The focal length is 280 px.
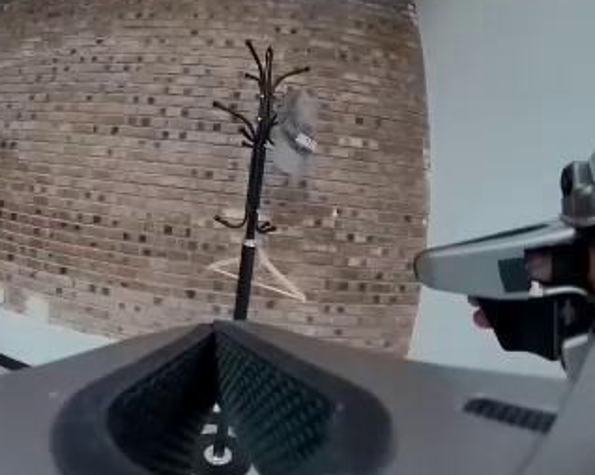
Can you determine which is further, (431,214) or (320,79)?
(431,214)

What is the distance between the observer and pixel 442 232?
1589mm

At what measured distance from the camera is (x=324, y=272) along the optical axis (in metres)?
1.530

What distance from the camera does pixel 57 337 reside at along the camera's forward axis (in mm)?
1184

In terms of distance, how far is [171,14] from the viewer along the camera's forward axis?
120.8 centimetres

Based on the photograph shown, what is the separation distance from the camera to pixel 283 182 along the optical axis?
56.84 inches

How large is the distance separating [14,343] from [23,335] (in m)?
0.097

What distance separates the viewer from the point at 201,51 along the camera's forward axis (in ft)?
4.192

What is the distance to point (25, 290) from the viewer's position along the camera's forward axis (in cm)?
112.8

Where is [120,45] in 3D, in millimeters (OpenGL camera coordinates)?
(-963, 1088, -1150)

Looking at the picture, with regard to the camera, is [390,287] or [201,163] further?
[390,287]

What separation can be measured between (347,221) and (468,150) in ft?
2.396

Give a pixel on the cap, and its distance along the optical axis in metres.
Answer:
(298,139), 0.876 metres

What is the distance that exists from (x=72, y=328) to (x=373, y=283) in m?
1.652

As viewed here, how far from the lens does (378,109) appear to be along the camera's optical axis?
1.553 m

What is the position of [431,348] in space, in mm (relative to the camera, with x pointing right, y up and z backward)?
(748, -619, -1576)

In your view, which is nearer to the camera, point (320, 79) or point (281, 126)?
point (281, 126)

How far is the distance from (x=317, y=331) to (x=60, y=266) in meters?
1.416
